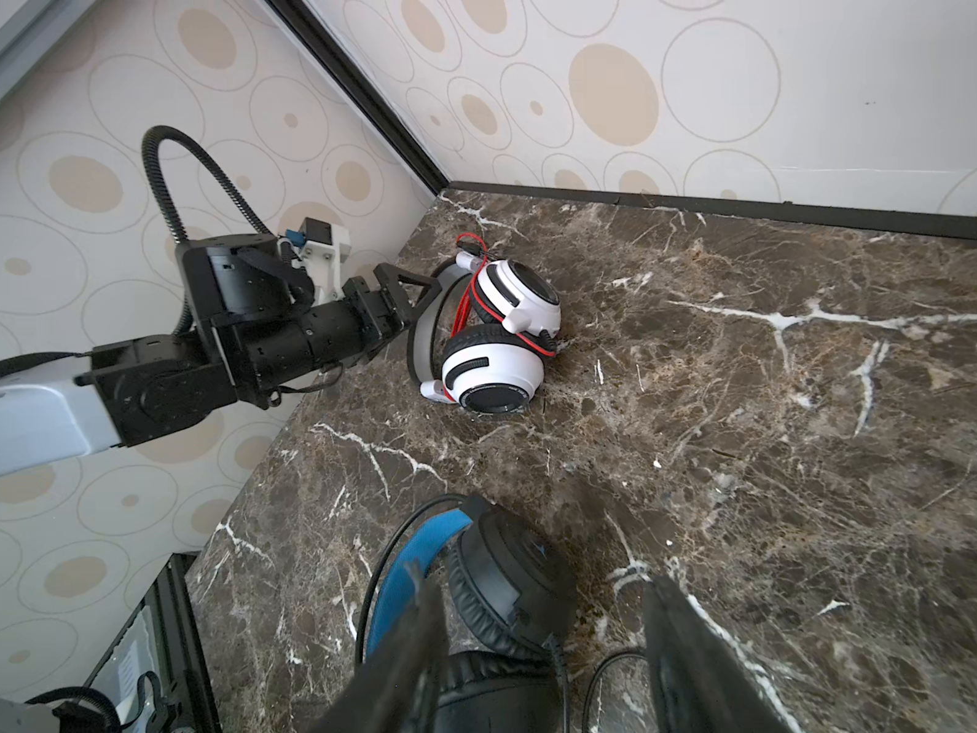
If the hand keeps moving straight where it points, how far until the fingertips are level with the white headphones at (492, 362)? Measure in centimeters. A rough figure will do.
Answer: 26 centimeters
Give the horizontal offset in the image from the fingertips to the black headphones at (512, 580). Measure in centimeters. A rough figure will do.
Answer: left by 2 centimeters
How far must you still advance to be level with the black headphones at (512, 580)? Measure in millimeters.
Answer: 121 millimeters
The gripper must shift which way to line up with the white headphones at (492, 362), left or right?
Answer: left
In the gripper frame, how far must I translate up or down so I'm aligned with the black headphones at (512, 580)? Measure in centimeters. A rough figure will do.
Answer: down by 15 centimeters
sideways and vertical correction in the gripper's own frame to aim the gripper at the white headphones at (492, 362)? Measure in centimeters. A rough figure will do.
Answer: left by 4 centimeters, then down by 7 centimeters
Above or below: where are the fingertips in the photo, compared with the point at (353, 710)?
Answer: above
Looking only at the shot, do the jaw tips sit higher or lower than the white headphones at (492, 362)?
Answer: lower
